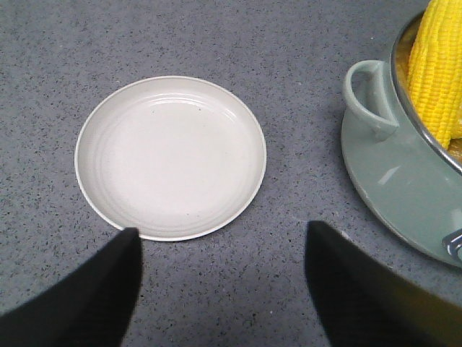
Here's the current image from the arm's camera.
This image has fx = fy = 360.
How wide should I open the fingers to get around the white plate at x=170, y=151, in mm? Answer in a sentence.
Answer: The breadth of the white plate at x=170, y=151 is about 193 millimetres.
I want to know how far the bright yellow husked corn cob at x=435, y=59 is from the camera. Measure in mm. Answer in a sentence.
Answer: The bright yellow husked corn cob at x=435, y=59 lies at roughly 306 millimetres from the camera.
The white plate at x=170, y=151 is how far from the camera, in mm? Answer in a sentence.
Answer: The white plate at x=170, y=151 has a depth from the camera of 395 millimetres.
